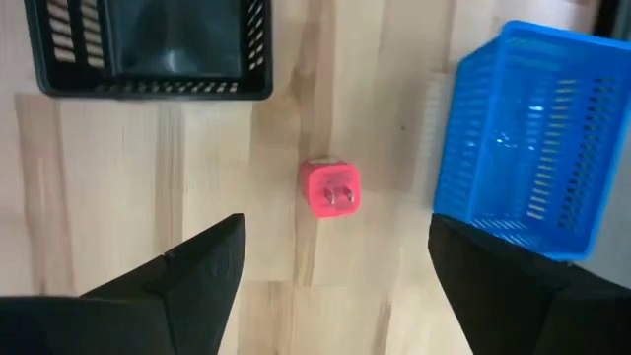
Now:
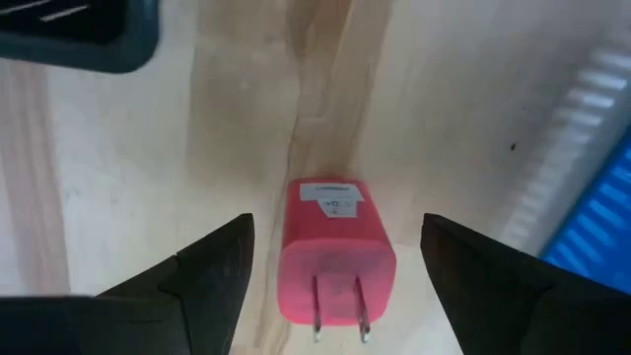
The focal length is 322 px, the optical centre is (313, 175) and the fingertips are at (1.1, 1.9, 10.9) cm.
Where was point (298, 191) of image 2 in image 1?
[309, 160]
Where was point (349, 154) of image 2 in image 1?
[328, 141]
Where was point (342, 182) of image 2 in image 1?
[327, 158]
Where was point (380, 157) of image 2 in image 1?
[343, 141]
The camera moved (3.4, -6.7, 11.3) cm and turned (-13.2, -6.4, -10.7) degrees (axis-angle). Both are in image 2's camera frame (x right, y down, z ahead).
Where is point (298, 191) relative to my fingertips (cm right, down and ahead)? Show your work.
Same point in image 1: (309, 160)
Lens distortion: small
With the camera's turn undone = (309, 160) rotated by (13.2, 6.4, 10.7) degrees = (356, 86)
Parallax in y = 86 − 191 = -105 px
Pixels from centre = 86 − 175 = -89 px
Depth = (focal length × move down − pixels from centre × move ahead) / parallax = (322 × (-6.7) − (-89) × 11.3) / (-105) = (-2157.4 − (-1005.7)) / (-105) = -1151.7 / (-105) = 11.0 cm
Right of the camera = (x − centre x) × depth / focal length = (298 − 313) × 11.0 / 322 = -0.5 cm
Down from the camera = (y − centre y) × depth / focal length = (191 − 175) × 11.0 / 322 = 0.5 cm
From the fingertips = (right, down, depth) − fingertips = (-0.5, 0.5, 11.0) − (1.1, 1.9, 10.9) = (-1.6, -1.4, 0.1) cm
Between the fingers? maybe
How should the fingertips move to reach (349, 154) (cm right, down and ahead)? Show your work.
Same point in image 1: (328, 141)
Lens distortion: small
With the camera's turn undone = (328, 141) rotated by (13.2, 6.4, 10.7) degrees = (380, 69)
Parallax in y = 69 − 154 = -85 px
Pixels from centre = 69 − 175 = -106 px
Depth = (focal length × move down − pixels from centre × move ahead) / parallax = (322 × (-6.7) − (-106) × 11.3) / (-85) = (-2157.4 − (-1197.8)) / (-85) = -959.6 / (-85) = 11.3 cm
Right of the camera = (x − centre x) × depth / focal length = (349 − 313) × 11.3 / 322 = 1.3 cm
Down from the camera = (y − centre y) × depth / focal length = (154 − 175) × 11.3 / 322 = -0.7 cm
From the fingertips = (right, down, depth) − fingertips = (1.3, -0.7, 11.3) − (1.1, 1.9, 10.9) = (0.2, -2.6, 0.4) cm
Between the fingers? no
